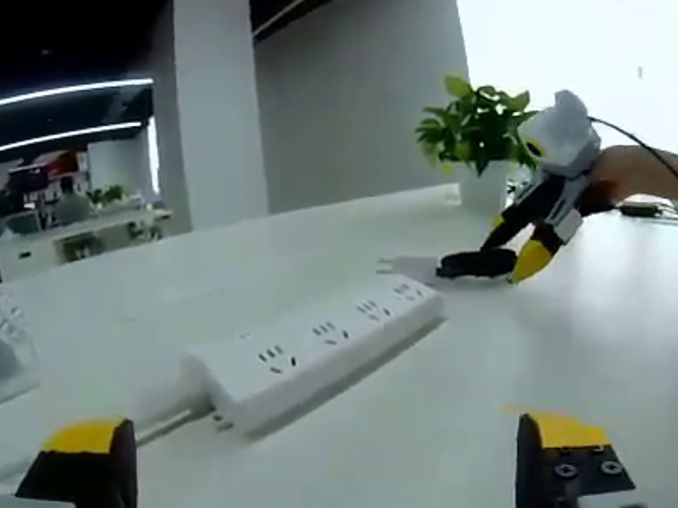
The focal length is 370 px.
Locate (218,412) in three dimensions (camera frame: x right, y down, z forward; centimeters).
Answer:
(-7.1, 9.5, 19.7)

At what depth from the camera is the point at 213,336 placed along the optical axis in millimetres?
317

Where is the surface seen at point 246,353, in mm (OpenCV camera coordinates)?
(-57, 62, 218)

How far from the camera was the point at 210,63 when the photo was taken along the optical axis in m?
2.55

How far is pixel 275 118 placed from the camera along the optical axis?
370.5 centimetres

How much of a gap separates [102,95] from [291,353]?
5502mm

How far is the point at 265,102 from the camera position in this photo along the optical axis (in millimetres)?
3756

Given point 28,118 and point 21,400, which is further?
point 28,118

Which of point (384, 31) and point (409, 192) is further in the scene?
point (384, 31)

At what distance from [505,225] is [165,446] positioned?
40.3 cm

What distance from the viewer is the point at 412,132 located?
262.9 centimetres

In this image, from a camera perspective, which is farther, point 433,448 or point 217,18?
point 217,18

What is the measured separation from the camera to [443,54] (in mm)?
2259

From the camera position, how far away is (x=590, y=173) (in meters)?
0.31

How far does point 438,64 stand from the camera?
7.587 ft

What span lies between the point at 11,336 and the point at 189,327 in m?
0.19

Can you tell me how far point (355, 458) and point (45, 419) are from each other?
0.716 feet

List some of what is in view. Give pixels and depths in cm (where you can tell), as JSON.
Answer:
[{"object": "coiled black cable", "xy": [474, 265]}, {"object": "potted plant", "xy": [481, 135], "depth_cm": 85.6}, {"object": "white power strip", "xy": [315, 349], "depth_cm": 22.6}]
